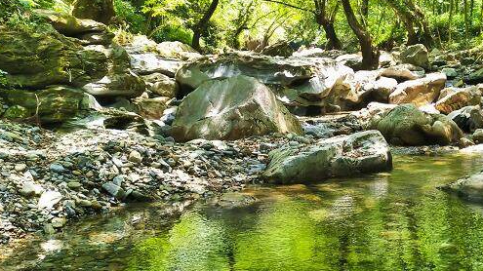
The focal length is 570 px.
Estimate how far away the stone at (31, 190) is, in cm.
532.0
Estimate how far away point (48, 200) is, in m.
5.293
